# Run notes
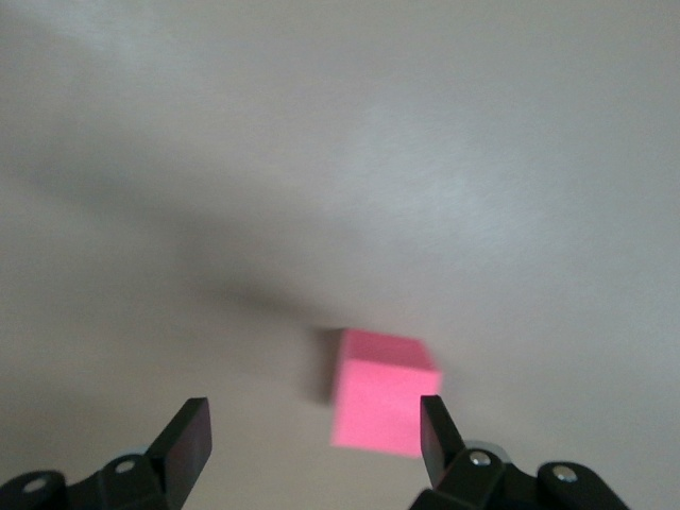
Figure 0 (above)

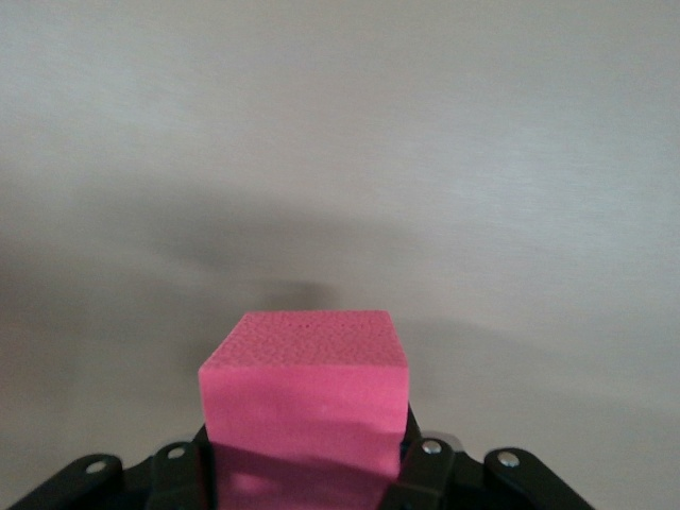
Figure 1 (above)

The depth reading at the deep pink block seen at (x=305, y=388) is 116 millimetres.
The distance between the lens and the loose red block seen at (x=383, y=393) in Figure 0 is 252 millimetres.
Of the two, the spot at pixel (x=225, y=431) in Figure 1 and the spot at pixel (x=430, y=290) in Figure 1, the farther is the spot at pixel (x=430, y=290) in Figure 1.
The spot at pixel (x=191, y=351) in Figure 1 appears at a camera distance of 256 millimetres.
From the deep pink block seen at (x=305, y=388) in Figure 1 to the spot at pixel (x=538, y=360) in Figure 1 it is 174 millimetres.
